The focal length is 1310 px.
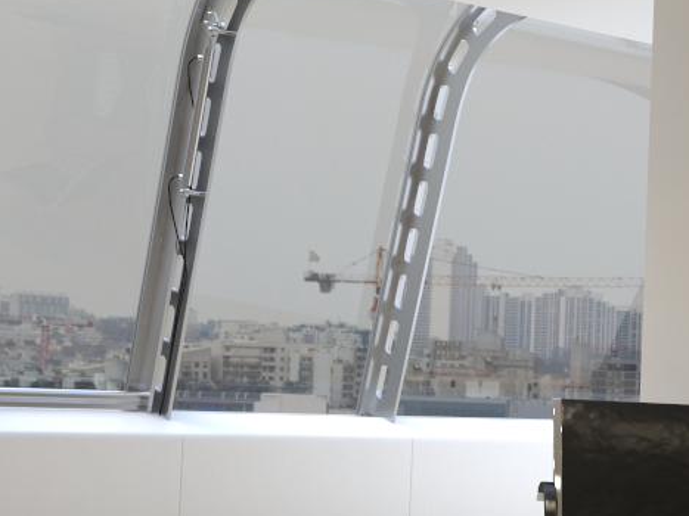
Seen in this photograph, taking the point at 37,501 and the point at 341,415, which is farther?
the point at 341,415

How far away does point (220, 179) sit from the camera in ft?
24.5

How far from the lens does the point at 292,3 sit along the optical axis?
730 centimetres

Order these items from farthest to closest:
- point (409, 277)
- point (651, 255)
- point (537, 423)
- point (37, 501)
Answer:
point (537, 423)
point (409, 277)
point (37, 501)
point (651, 255)

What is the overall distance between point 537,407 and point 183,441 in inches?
118

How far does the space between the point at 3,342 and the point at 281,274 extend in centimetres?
170

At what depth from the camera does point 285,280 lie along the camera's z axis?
25.8 ft

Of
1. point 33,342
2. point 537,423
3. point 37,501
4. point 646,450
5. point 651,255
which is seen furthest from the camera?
point 537,423

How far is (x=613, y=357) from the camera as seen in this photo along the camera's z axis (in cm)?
937

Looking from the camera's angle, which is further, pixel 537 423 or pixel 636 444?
pixel 537 423

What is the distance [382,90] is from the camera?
7.88 meters

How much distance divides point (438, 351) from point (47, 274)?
273 cm

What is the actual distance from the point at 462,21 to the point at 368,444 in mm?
2559

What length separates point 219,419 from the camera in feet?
24.6

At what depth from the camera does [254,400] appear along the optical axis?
795cm

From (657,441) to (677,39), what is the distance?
72.3 inches

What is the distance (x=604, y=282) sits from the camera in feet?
30.0

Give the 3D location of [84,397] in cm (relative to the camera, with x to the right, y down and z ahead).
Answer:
(-144, 77, 718)

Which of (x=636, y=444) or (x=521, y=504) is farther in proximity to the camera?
(x=521, y=504)

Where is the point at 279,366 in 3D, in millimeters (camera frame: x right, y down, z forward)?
(-398, 665, 7978)

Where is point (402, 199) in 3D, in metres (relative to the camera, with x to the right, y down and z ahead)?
(0.35, -0.36, 8.13)

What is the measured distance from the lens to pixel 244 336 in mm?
7803

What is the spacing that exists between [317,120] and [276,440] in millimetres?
1882
